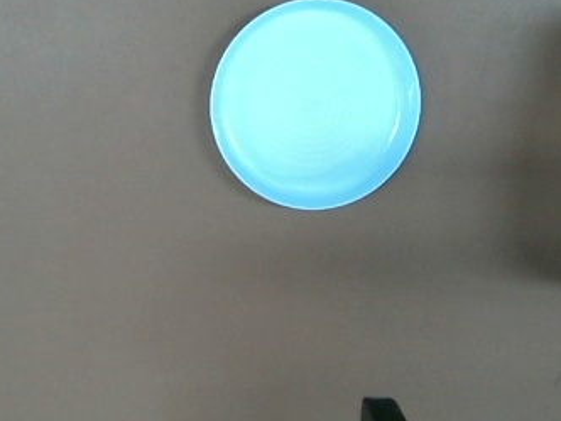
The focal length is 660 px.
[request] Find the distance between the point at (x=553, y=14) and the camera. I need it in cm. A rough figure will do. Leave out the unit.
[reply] 61
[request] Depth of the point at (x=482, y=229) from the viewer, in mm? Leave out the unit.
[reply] 640
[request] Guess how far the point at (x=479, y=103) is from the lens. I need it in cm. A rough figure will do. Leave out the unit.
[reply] 62
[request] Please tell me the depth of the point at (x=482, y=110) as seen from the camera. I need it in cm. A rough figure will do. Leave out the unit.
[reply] 62
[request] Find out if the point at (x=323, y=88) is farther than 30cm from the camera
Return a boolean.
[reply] true
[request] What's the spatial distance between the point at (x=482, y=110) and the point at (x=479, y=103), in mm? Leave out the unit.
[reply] 7
